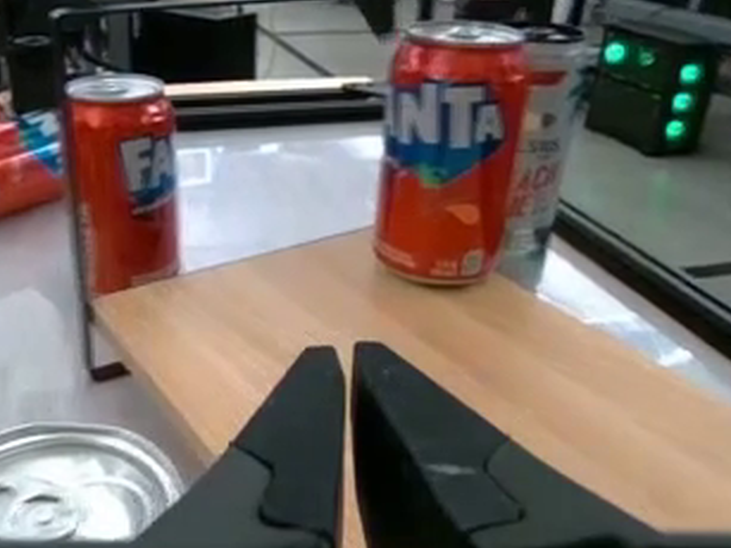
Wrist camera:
Tell me the distance between the camera and the point at <179, 444>. Roughly is fine.

350 millimeters

How far from the camera would you say the point at <560, 46> is? Roughly is fine.

437 millimeters

Give me the depth of the point at <691, 3>. Roughly is fine.

4032 millimeters

What's nearer the camera in this picture, the point at <89, 203> or the point at <629, 365>?

the point at <629, 365>

